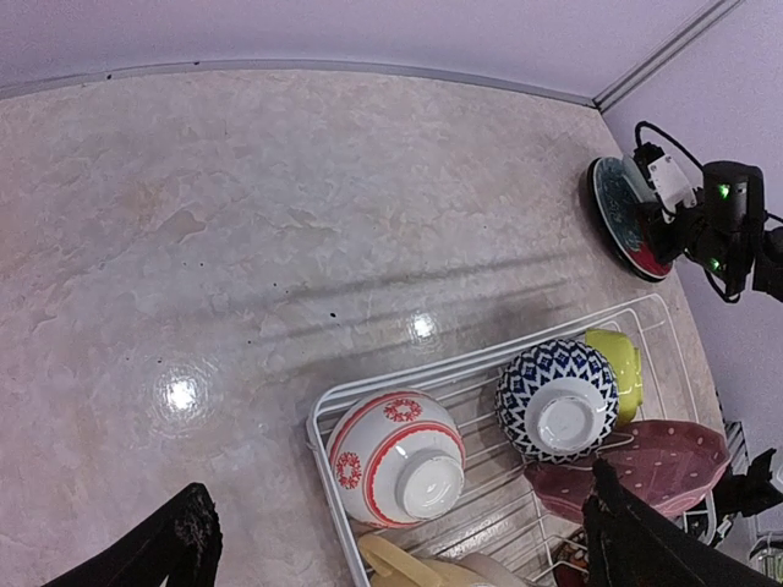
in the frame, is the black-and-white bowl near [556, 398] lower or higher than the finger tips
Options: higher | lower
higher
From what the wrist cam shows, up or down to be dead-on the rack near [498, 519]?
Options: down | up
down
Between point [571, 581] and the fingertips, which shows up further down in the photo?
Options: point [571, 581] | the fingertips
point [571, 581]
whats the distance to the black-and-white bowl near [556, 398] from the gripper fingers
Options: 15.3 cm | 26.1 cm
26.1 cm
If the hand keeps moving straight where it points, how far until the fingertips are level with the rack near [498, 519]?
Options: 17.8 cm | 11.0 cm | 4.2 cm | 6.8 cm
17.8 cm
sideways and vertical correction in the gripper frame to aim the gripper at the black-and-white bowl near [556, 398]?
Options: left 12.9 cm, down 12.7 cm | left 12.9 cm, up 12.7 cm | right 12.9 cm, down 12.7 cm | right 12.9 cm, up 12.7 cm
right 12.9 cm, down 12.7 cm
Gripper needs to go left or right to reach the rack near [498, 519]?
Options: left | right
right
